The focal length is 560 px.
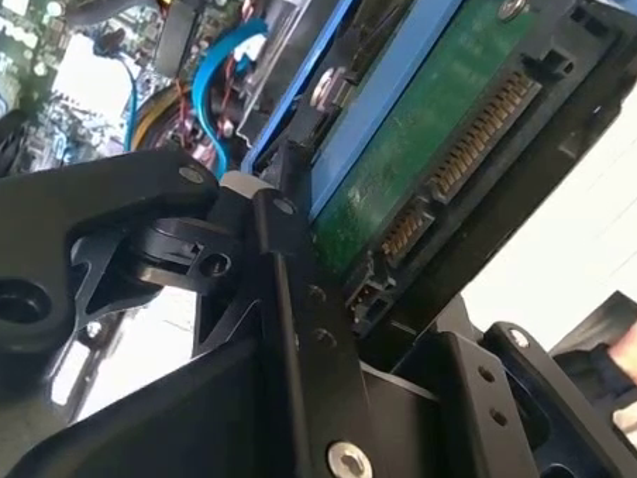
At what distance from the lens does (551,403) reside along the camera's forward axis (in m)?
0.106

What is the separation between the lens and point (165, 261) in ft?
0.338

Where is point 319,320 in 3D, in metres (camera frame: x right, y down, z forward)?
(0.000, 0.013, 0.087)

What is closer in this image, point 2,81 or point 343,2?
point 343,2

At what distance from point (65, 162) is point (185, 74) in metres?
0.130

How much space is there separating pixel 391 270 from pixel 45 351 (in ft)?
0.209

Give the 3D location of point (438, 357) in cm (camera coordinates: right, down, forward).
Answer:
(2.2, 2.2, 10.4)

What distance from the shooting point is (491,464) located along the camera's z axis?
0.258 ft

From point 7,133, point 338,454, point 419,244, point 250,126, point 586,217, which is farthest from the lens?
point 586,217

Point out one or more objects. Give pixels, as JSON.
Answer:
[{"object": "blue cable", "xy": [200, 88]}]

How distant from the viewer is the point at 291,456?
0.066m

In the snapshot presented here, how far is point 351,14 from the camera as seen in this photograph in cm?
17.2

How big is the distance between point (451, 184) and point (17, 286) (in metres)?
0.070

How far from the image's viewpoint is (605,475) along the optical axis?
0.093 m

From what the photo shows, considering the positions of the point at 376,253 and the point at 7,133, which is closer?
the point at 376,253

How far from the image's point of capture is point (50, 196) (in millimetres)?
83

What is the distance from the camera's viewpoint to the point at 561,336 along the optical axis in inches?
20.07

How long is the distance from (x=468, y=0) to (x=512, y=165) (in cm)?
3.7
